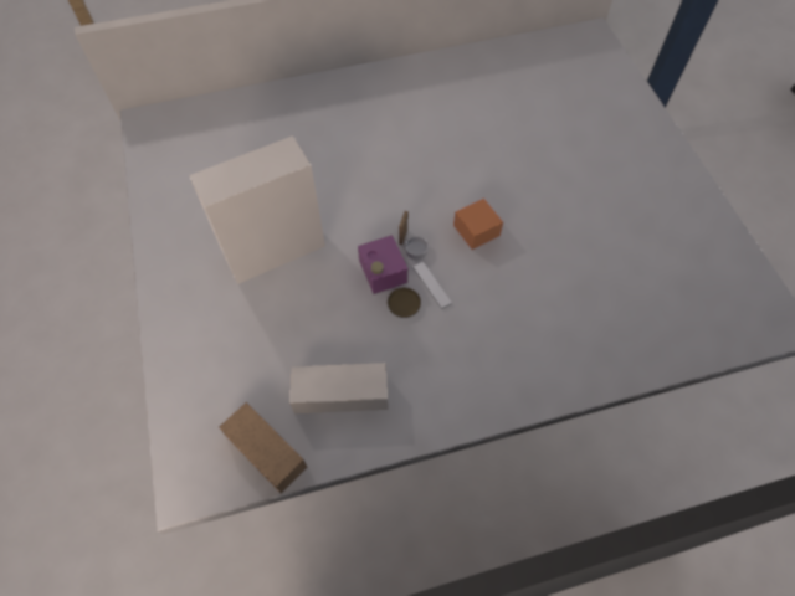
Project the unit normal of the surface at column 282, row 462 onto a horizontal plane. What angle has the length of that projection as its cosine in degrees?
Approx. 90°.
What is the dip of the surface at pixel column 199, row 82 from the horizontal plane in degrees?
Approx. 90°.
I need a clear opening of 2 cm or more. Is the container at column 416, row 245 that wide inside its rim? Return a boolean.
True
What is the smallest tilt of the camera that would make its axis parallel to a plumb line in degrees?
Approx. 29°.
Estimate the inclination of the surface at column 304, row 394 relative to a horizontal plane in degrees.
Approx. 0°.
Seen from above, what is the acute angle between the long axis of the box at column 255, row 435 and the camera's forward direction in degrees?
Approx. 47°.
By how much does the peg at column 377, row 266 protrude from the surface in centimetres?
Approx. 1 cm.
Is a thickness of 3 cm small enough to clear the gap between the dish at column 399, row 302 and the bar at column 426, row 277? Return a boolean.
False
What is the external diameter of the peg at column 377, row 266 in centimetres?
Approx. 2 cm.
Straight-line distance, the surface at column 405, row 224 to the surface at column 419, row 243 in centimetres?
Approx. 5 cm.
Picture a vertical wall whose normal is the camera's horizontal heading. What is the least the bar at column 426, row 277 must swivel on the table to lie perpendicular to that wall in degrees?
Approx. 30°.
